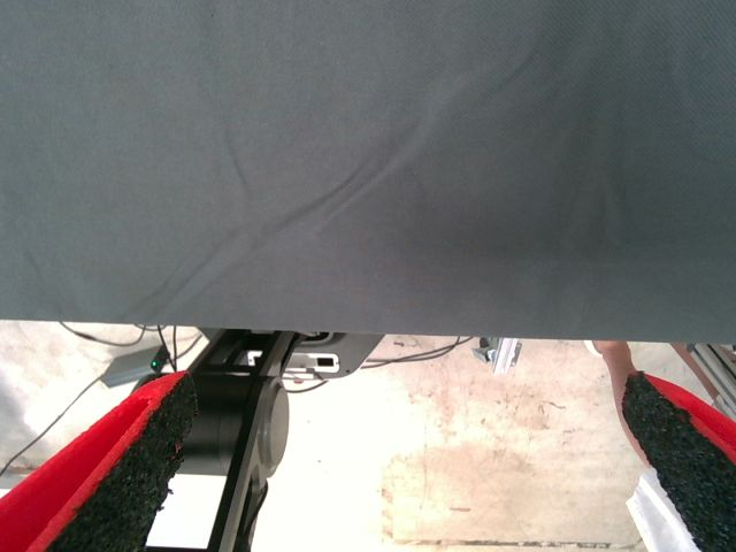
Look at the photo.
Give an estimate of the distance between pixel column 68, row 28 and pixel column 337, row 275. Give it in metres. Number only. 0.14
Tell me the distance between the camera and pixel column 337, row 275. Give it in metres. Number only. 0.22
Calculate the distance from pixel column 69, row 358 to pixel column 107, row 347. Give it in metres. Number only. 0.18
